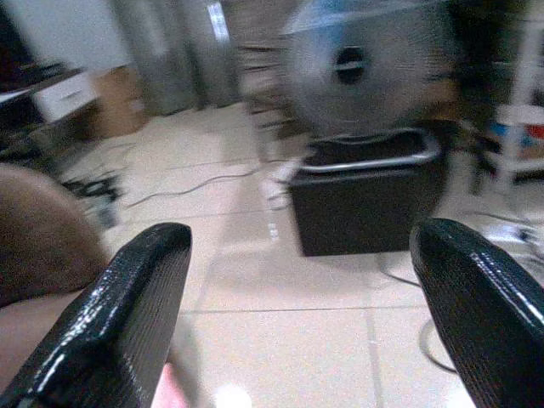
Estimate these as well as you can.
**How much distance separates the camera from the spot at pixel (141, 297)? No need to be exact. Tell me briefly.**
Roughly 3 inches.

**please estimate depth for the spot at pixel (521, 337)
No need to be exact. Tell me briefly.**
That's 2 inches.

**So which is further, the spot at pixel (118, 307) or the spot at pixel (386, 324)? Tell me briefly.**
The spot at pixel (386, 324) is farther.

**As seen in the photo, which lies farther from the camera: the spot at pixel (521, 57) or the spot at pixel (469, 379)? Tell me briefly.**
I'd go with the spot at pixel (521, 57).

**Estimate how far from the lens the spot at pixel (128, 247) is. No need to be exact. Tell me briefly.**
About 3 inches from the camera.

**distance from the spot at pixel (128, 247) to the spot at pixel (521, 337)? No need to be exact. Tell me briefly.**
Roughly 3 inches in a straight line.

